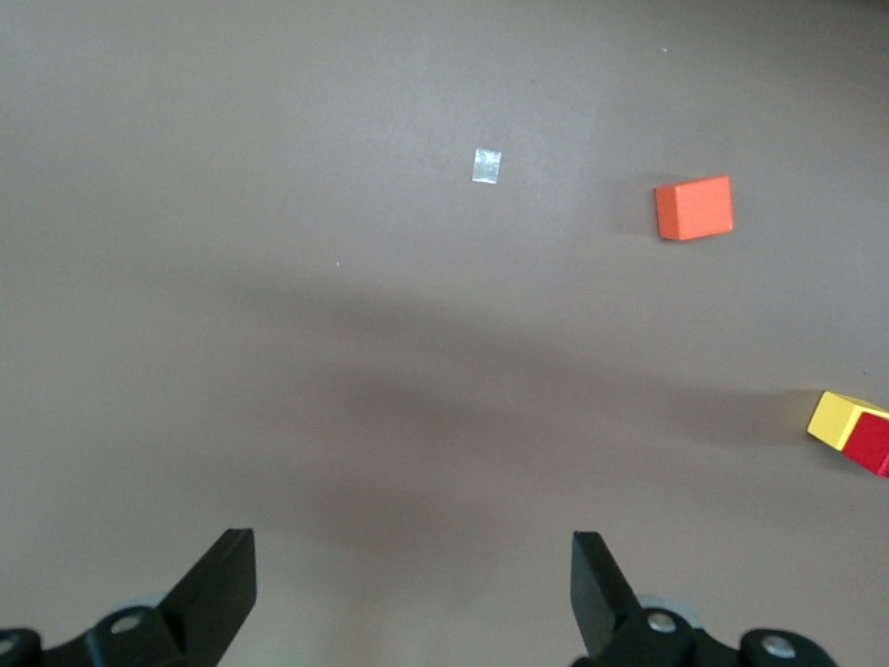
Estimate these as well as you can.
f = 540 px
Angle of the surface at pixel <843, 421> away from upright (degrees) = 4
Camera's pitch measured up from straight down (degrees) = 12
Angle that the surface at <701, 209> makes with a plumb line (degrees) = 89
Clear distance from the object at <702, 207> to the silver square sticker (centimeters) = 14.7
